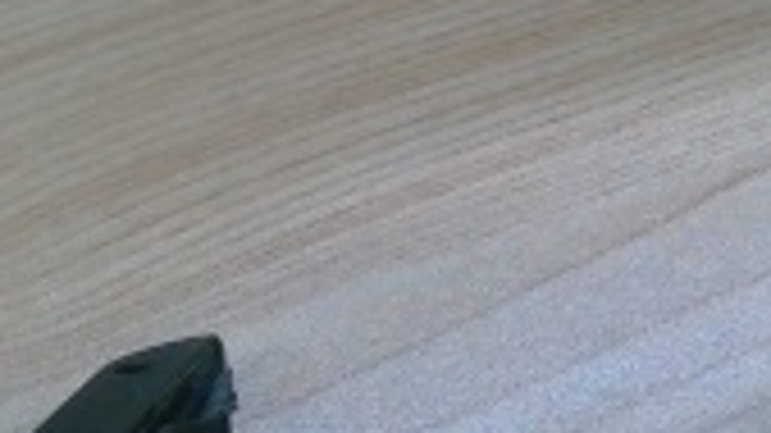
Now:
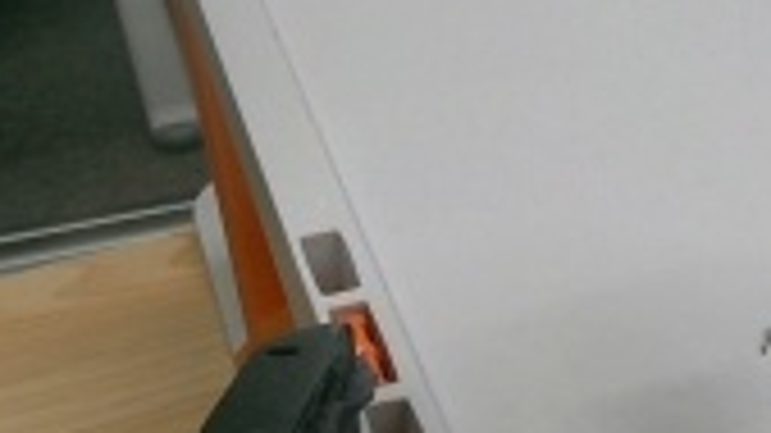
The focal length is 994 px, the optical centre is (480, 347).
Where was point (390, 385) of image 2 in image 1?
moved
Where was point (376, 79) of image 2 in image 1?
out of view
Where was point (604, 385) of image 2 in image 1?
moved
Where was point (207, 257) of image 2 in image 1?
out of view
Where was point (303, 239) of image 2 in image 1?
moved
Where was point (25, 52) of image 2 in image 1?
out of view
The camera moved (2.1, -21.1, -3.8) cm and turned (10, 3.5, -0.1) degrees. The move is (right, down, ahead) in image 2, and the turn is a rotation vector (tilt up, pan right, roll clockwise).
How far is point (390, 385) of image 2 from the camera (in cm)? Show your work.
In image 1: it moved, so can't triangulate
Estimated depth: about 9.9 cm
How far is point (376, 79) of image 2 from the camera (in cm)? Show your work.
In image 1: out of view, so can't triangulate
Estimated depth: about 14.5 cm
